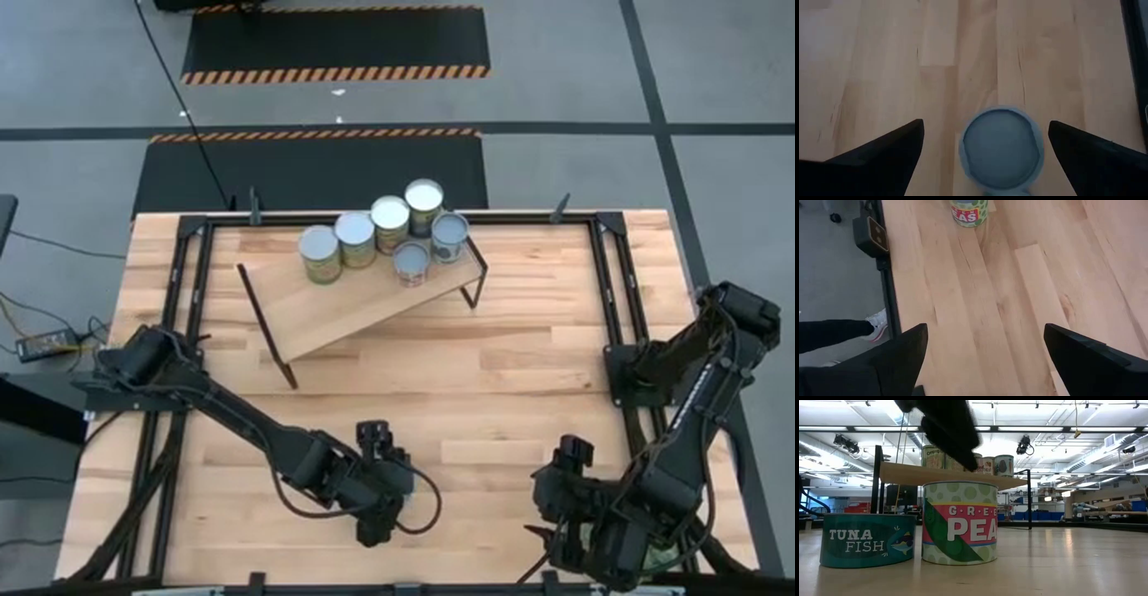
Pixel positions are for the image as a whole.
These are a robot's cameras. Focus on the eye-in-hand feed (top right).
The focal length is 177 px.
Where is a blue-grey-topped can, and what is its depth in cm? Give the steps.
Pixel: (1000, 148)
Opposite edges: (959, 151), (1043, 151)
Size in the image = 1043 - 959 = 84 px
Actual size ~ 6.5 cm
Distance = focal length * actual size / size in the image = 177 * 6.5 / 84 = 13.7 cm
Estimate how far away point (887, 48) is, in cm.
22.4
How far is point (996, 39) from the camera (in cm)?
21.9
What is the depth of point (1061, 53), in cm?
21.0
